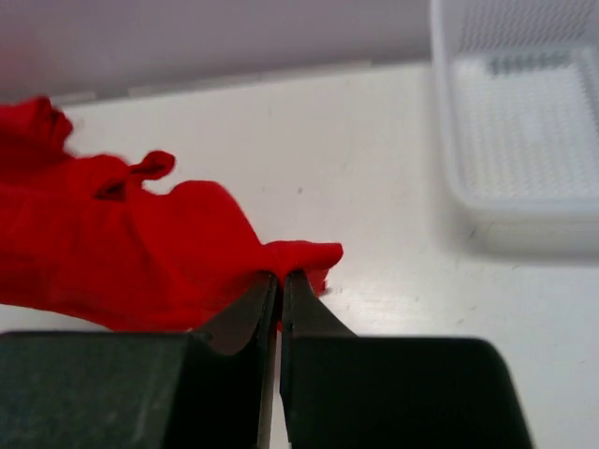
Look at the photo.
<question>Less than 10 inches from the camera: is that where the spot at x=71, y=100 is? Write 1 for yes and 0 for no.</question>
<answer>0</answer>
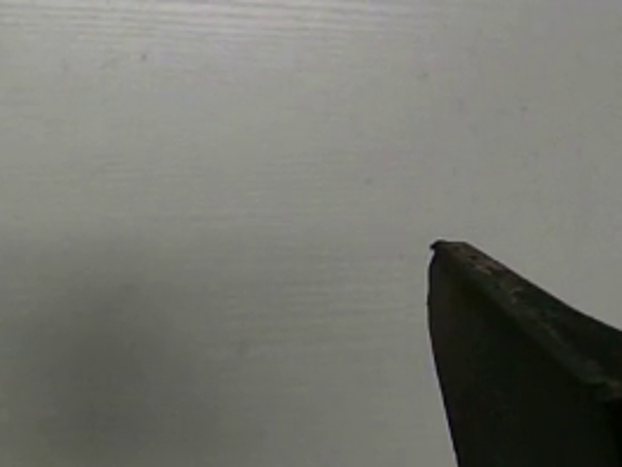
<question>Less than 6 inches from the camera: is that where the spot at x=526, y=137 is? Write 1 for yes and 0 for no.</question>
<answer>0</answer>
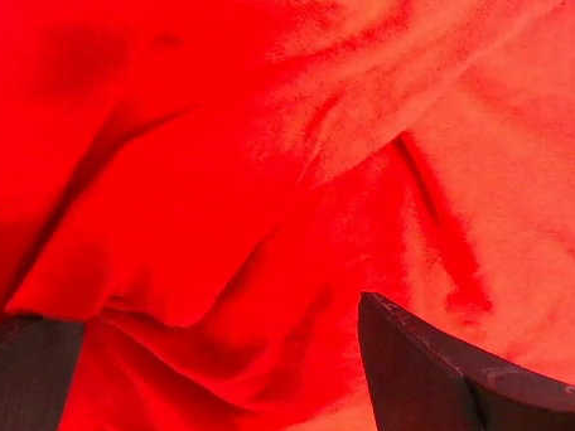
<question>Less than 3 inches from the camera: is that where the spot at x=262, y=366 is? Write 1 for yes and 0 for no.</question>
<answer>0</answer>
